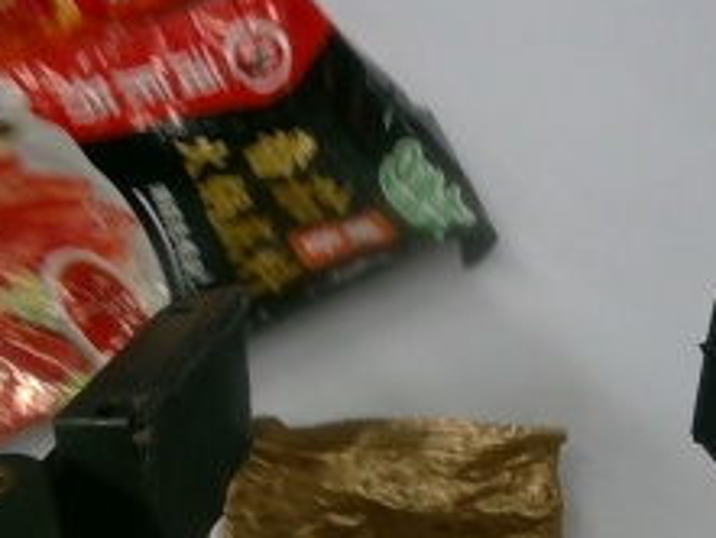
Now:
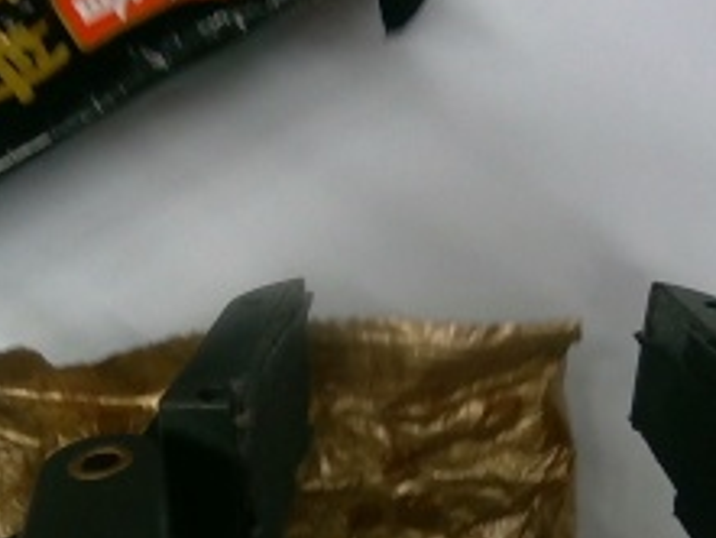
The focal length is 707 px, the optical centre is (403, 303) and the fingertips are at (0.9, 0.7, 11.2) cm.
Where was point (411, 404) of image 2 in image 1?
[470, 470]
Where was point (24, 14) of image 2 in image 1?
[274, 245]
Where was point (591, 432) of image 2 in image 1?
[574, 506]
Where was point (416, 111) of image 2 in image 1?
[482, 313]
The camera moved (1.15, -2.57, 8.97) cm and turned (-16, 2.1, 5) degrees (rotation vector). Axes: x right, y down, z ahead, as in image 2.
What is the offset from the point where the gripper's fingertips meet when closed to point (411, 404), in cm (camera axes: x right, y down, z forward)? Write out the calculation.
Same point in image 1: (470, 470)
Lens distortion: small
Corrected for the turn = (470, 470) rotated by (16, -2.1, -5) degrees = (448, 264)
Parallax in y = 264 - 404 = -140 px
Pixels from centre = 264 - 303 = -39 px
Depth = (focal length · move down - pixels from centre · move ahead) / parallax = (707 · (-2.57) - (-39) · 8.97) / (-140) = (-1816.99 - (-349.83)) / (-140) = -1467.16 / (-140) = 10.5 cm
Right of the camera = (x - centre x) · depth / focal length = (411 - 403) · 10.5 / 707 = 0.1 cm
Down from the camera = (y - centre y) · depth / focal length = (404 - 303) · 10.5 / 707 = 1.5 cm
Offset = (right, down, depth) - fingertips = (0.1, 1.5, 10.5) - (0.9, 0.7, 11.2) = (-0.8, 0.8, -0.7) cm
Between the fingers? yes
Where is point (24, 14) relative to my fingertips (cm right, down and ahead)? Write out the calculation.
Same point in image 1: (274, 245)
Lens distortion: small
Corrected for the turn = (274, 245) rotated by (16, -2.1, -5) degrees = (224, 49)
Parallax in x = 224 - 24 = 200 px
Pixels from centre = 224 - 403 = -179 px
Depth = (focal length · move right - pixels from centre · move ahead) / parallax = (707 · 1.15 - (-179) · 8.97) / 200 = (813.05 - (-1605.63)) / 200 = 2418.68 / 200 = 12.1 cm
Right of the camera = (x - centre x) · depth / focal length = (24 - 403) · 12.1 / 707 = -6.5 cm
Down from the camera = (y - centre y) · depth / focal length = (14 - 303) · 12.1 / 707 = -4.9 cm
Offset = (right, down, depth) - fingertips = (-6.5, -4.9, 12.1) - (0.9, 0.7, 11.2) = (-7.4, -5.6, 0.9) cm
Between the fingers? no
